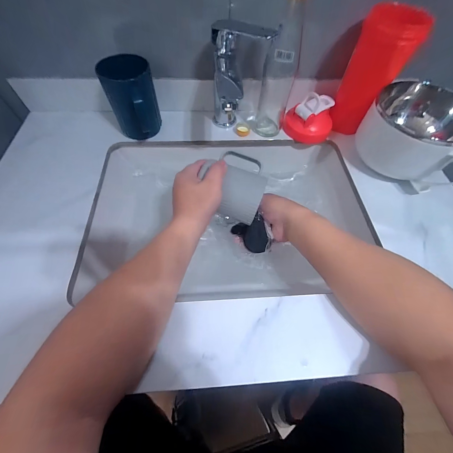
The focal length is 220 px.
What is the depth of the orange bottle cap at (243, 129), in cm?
44.4
